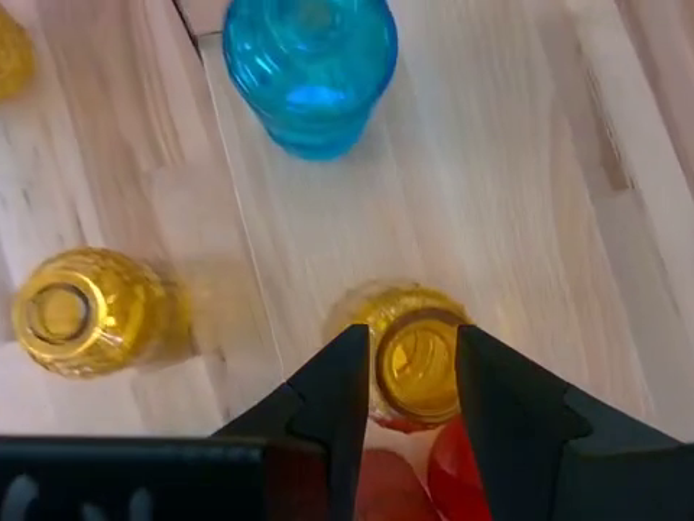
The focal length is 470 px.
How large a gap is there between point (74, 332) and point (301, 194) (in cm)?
12.5

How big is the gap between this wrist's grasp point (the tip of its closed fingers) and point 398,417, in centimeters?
4.3

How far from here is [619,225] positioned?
0.31m

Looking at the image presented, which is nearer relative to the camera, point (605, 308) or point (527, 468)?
point (527, 468)

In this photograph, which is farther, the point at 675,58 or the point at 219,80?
the point at 675,58

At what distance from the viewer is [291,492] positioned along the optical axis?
0.04 metres

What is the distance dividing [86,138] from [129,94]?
0.04m

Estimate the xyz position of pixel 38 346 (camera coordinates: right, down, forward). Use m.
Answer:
(-0.127, 0.035, 0.199)

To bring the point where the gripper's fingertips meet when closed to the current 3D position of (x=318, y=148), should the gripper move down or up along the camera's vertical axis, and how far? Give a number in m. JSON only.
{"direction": "up", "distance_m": 0.077}

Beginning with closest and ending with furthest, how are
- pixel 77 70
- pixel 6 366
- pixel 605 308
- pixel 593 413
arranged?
pixel 593 413
pixel 605 308
pixel 6 366
pixel 77 70

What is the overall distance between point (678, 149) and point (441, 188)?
7.85 inches

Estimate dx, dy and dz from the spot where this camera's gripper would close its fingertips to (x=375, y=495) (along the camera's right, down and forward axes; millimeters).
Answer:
(-5, 79, 87)

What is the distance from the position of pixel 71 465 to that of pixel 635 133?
381 mm

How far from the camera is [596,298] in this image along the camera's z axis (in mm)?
262

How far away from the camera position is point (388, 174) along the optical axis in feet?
0.86

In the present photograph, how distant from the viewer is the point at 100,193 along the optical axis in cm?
29.9

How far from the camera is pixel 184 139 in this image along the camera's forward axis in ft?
1.00

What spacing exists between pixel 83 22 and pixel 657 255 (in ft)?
1.36

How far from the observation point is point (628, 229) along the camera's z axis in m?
0.31

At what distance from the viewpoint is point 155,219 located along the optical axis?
0.30 meters

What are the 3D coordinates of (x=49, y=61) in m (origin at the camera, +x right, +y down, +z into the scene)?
(-0.187, -0.126, 0.307)

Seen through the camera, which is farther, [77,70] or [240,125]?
[77,70]

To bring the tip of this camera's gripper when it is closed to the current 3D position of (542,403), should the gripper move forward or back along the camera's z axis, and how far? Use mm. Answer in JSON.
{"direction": "back", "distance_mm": 42}

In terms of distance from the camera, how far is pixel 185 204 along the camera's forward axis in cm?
30.1

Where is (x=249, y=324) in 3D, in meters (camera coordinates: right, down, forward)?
(-0.060, 0.040, 0.295)

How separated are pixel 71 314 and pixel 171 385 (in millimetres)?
104

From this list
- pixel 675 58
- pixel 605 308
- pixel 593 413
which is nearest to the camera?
pixel 593 413
